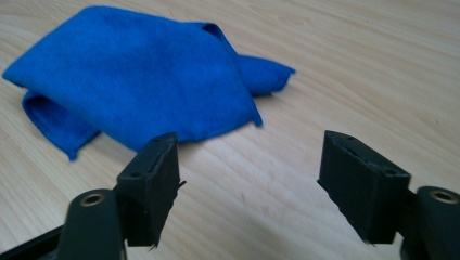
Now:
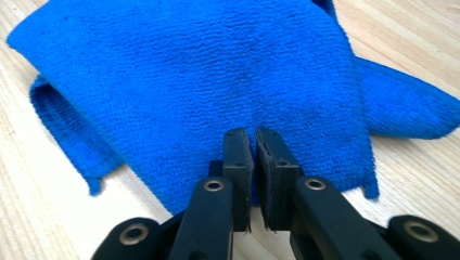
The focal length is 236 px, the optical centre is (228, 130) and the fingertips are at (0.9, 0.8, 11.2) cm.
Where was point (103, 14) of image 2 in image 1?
[71, 51]
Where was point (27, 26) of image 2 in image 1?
[20, 63]
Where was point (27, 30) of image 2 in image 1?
[21, 65]
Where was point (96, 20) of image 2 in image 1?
[67, 54]
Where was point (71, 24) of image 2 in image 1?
[51, 58]
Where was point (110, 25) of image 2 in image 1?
[77, 56]
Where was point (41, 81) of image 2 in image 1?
[32, 94]
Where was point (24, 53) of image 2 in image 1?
[19, 79]
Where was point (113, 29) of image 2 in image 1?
[80, 58]
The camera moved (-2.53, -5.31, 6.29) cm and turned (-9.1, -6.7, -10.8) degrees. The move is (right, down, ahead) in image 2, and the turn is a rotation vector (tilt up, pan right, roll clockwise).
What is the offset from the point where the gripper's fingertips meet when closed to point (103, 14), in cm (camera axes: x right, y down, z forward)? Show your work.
In image 1: (71, 51)
Lens distortion: small
With the camera's turn undone = (71, 51) rotated by (9.1, 6.7, 10.8) degrees = (119, -13)
Parallax in y = -13 − 14 = -27 px
Pixels from centre = -13 − 130 = -143 px
Depth = (focal length × move down − pixels from centre × move ahead) ÷ parallax = (236 × (-5.31) − (-143) × 6.29) ÷ (-27) = (-1253.16 − (-899.47)) ÷ (-27) = -353.69 ÷ (-27) = 13.1 cm
Right of the camera ≈ -7.1 cm
Down from the camera ≈ -6.5 cm
Offset = (right, down, depth) − fingertips = (-7.1, -6.5, 13.1) − (0.9, 0.8, 11.2) = (-8.0, -7.3, 1.9) cm
Between the fingers? no
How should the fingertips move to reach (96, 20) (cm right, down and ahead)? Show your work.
In image 1: (67, 54)
Lens distortion: small
With the camera's turn undone = (67, 54) rotated by (9.1, 6.7, 10.8) degrees = (115, -10)
Parallax in y = -10 − 20 = -30 px
Pixels from centre = -10 − 130 = -140 px
Depth = (focal length × move down − pixels from centre × move ahead) ÷ parallax = (236 × (-5.31) − (-140) × 6.29) ÷ (-30) = (-1253.16 − (-880.6)) ÷ (-30) = -372.56 ÷ (-30) = 12.4 cm
Right of the camera = (x − centre x) × depth ÷ focal length = (96 − 228) × 12.4 ÷ 236 = -6.9 cm
Down from the camera = (y − centre y) × depth ÷ focal length = (20 − 130) × 12.4 ÷ 236 = -5.8 cm
Offset = (right, down, depth) − fingertips = (-6.9, -5.8, 12.4) − (0.9, 0.8, 11.2) = (-7.8, -6.6, 1.2) cm
Between the fingers? no
